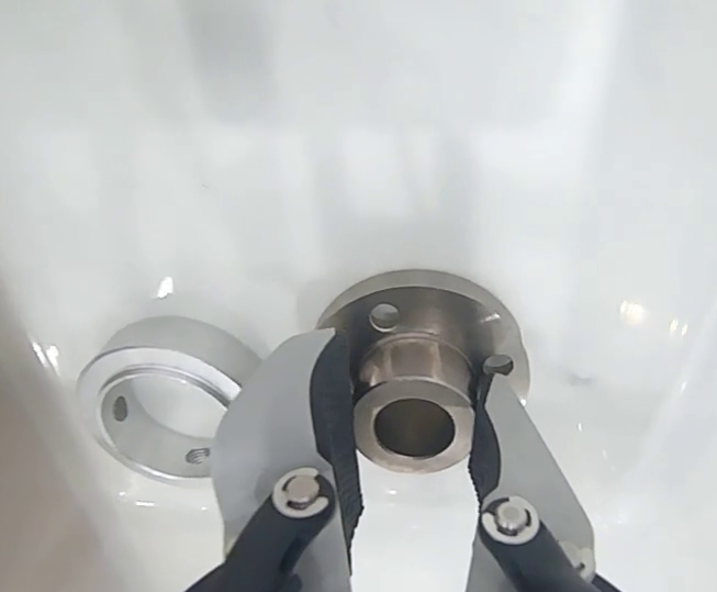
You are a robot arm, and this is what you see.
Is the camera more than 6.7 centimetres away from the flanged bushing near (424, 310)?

Yes

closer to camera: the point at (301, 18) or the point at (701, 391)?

Comparing the point at (301, 18) and the point at (701, 391), the smaller distance from the camera belongs to the point at (301, 18).

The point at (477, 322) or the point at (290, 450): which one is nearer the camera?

Looking at the point at (477, 322) and the point at (290, 450), what sits nearer the lens is the point at (290, 450).

